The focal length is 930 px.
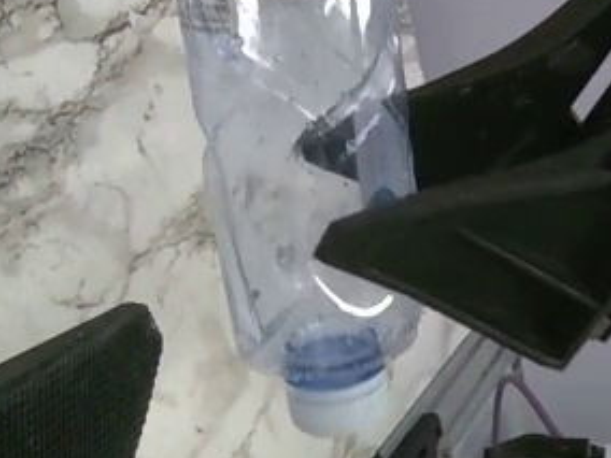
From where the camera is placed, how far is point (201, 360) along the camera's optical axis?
0.50 m

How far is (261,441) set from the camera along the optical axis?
53.3 centimetres

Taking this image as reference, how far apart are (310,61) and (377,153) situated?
30 mm

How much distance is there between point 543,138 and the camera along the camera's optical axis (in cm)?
29.9

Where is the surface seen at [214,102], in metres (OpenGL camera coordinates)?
(-0.022, 0.033, -0.246)

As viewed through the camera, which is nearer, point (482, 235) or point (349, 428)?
point (482, 235)

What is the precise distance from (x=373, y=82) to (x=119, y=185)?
0.25 metres

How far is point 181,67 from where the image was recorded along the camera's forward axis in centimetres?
51.4

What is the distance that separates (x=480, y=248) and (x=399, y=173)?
3.0 centimetres

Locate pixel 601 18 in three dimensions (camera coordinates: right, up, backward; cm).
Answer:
(9.3, 6.6, -27.9)

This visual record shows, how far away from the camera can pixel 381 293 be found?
0.874ft

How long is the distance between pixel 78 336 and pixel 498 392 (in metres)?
0.78

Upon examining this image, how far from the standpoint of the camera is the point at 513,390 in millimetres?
910

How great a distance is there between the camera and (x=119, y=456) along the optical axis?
14.0 cm

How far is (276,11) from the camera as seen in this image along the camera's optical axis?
0.23 m

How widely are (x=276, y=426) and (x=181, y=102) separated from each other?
191 mm

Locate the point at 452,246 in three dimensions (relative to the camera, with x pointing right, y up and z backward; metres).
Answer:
(0.040, -0.005, -0.249)

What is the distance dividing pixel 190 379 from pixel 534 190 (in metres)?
0.29

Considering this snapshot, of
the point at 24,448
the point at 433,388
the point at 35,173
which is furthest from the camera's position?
the point at 433,388

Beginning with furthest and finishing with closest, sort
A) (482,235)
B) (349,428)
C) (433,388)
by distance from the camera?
(433,388) → (349,428) → (482,235)

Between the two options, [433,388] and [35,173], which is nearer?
[35,173]

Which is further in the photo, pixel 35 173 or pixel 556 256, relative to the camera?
pixel 35 173

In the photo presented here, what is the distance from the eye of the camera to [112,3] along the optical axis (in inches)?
18.63
